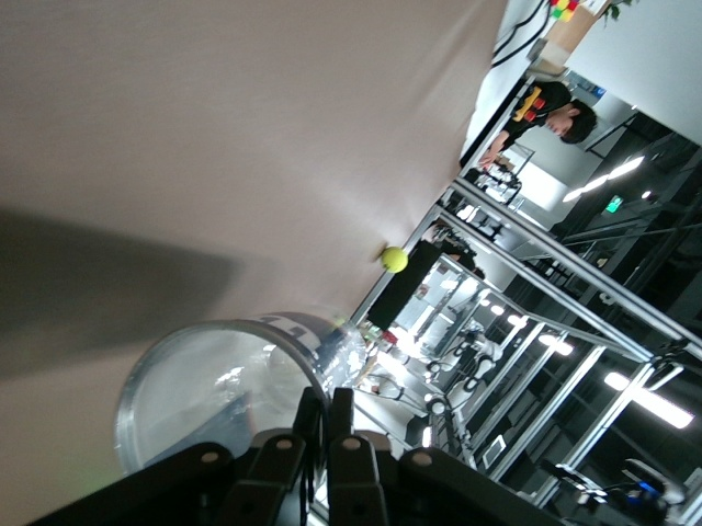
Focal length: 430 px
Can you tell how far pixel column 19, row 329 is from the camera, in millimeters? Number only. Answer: 170
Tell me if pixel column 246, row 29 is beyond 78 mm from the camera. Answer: yes
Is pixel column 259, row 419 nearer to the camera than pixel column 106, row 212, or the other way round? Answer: pixel column 106, row 212
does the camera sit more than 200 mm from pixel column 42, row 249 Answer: no
